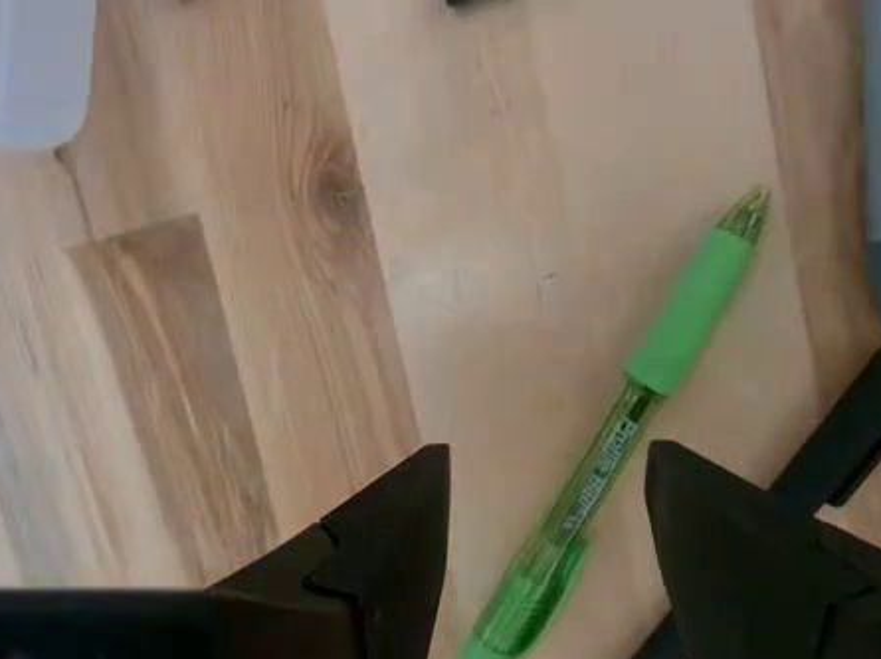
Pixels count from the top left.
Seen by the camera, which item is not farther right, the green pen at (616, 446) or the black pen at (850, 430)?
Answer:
The green pen.
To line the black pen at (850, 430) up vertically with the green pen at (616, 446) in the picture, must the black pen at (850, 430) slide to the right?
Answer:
No.
